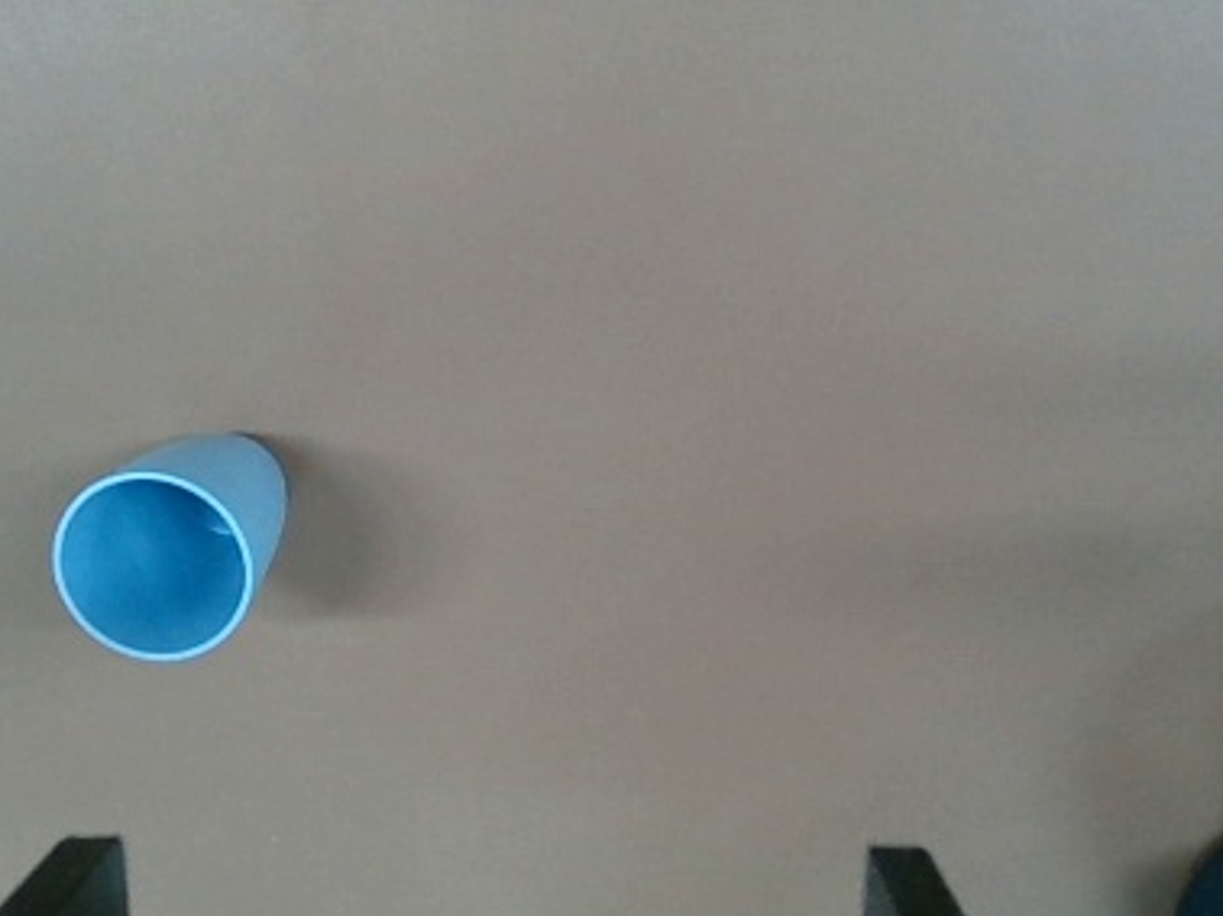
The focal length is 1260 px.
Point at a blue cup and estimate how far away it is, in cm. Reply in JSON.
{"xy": [163, 551], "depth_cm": 55.2}
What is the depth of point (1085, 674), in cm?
60.5
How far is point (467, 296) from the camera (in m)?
0.563
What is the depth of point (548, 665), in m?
0.607
